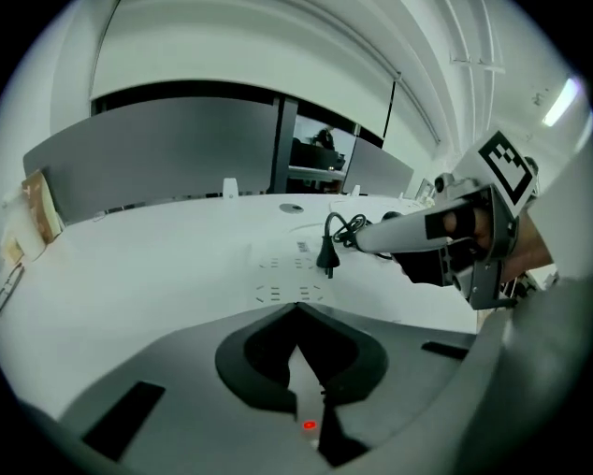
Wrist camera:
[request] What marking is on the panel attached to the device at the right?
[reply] It has a black-and-white square marker with a blocky pattern.
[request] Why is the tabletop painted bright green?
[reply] The tabletop isn't green; it is white.
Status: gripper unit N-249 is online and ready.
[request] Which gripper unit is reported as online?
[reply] The gripper unit reported as online is N-249.
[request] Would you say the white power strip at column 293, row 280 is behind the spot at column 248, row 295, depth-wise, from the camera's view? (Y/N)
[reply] Y
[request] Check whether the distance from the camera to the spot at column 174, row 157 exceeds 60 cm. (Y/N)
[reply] N
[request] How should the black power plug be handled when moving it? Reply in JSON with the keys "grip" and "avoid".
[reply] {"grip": "Hold the plug by its solid black body", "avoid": "Pulling on the cord or touching the metal prongs"}
